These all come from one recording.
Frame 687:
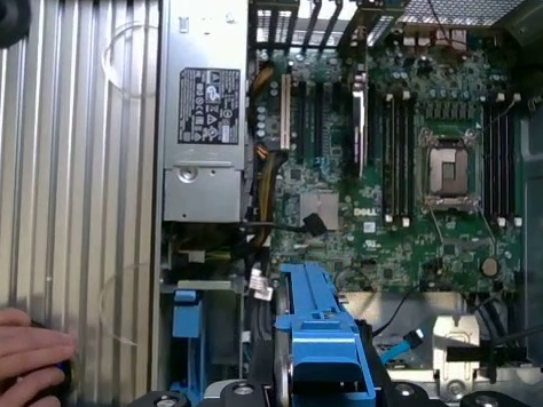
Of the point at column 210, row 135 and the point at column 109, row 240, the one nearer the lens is the point at column 210, row 135.
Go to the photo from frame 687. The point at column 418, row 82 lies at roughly 53.4 cm from the camera.
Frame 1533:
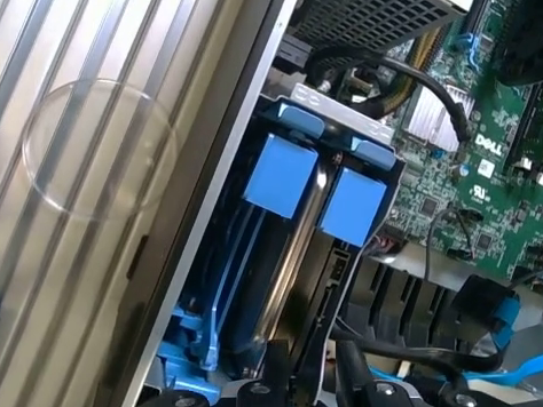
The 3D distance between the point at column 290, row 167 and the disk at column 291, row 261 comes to 3.8 cm.
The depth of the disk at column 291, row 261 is 18.0 cm.
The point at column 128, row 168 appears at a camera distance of 31.0 cm.
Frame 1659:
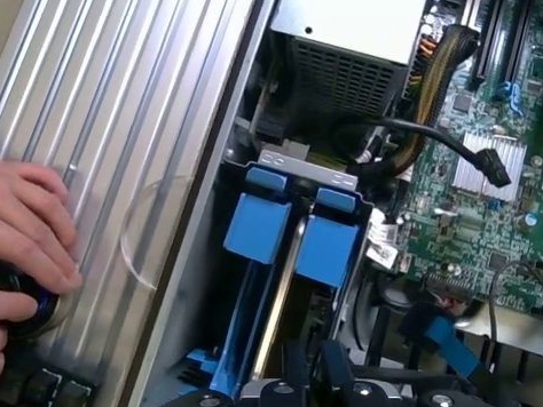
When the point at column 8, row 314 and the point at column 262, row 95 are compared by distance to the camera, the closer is the point at column 262, row 95.
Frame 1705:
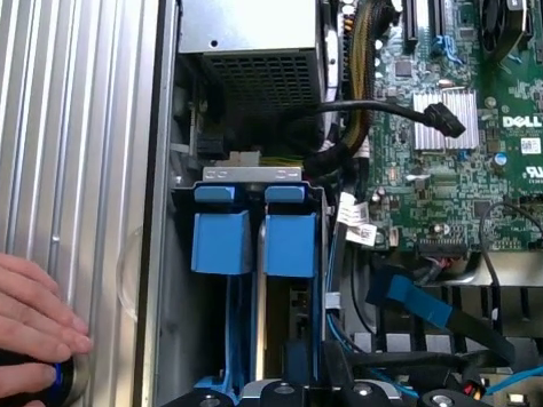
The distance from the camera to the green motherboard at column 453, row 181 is 32.5 cm.
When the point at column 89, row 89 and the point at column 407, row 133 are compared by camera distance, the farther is the point at column 89, row 89.
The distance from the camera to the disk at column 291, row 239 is 19.7 cm.
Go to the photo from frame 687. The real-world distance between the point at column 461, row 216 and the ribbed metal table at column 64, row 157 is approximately 48.2 cm.
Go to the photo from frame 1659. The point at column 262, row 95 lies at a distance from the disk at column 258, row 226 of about 6.6 cm.
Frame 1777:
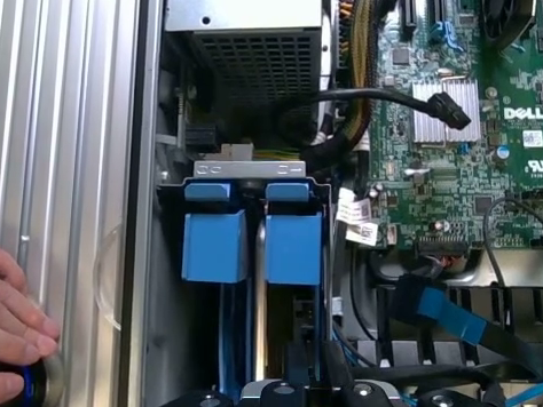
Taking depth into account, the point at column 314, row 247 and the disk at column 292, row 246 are 0.8 cm apart.
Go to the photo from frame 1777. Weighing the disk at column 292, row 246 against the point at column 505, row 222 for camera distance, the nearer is the disk at column 292, row 246.
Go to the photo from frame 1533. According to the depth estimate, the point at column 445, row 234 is 34.9 cm from the camera.
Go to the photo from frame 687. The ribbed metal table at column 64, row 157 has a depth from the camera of 54.3 cm.
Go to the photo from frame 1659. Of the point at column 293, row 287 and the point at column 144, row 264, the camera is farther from the point at column 144, row 264.
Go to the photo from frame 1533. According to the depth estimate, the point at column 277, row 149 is 16.5 cm from the camera.
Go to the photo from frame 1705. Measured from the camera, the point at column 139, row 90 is 39.8 cm away.
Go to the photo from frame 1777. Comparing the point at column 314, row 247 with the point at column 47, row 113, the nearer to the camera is the point at column 314, row 247.
